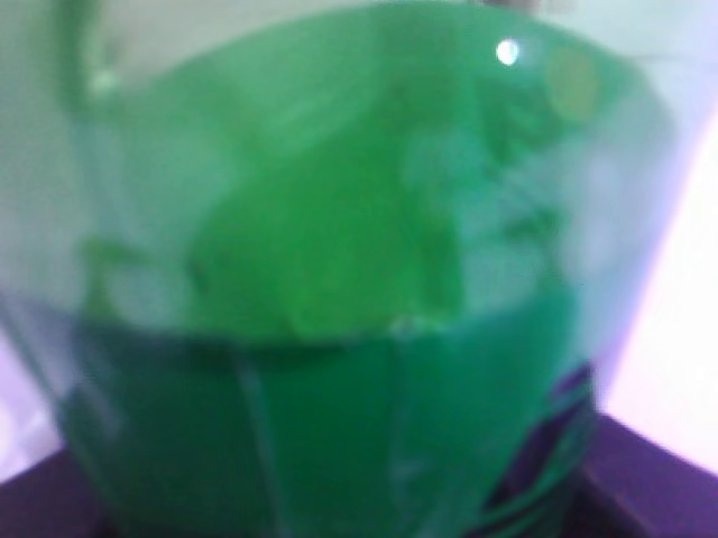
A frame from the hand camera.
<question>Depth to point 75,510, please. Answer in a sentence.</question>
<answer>It's about 6 cm away.</answer>
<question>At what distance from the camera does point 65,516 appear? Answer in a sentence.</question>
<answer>Its depth is about 6 cm.</answer>
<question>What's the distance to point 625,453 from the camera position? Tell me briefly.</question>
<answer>Somewhere near 7 cm.</answer>
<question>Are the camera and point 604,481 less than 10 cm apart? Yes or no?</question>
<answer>Yes.</answer>
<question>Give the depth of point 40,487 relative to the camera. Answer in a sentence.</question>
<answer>It's 6 cm away.</answer>
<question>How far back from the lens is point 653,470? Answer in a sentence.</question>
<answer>Its depth is about 7 cm.</answer>
